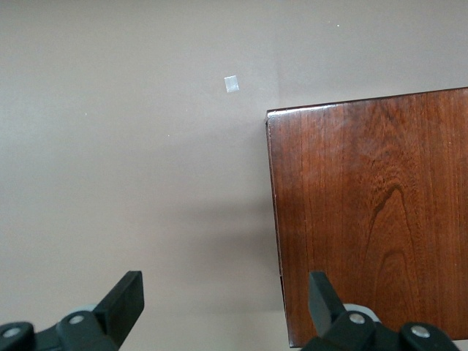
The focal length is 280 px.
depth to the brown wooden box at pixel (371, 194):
372 mm.
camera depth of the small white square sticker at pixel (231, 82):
566 mm.
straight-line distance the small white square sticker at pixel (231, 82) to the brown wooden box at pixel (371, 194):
343 mm.
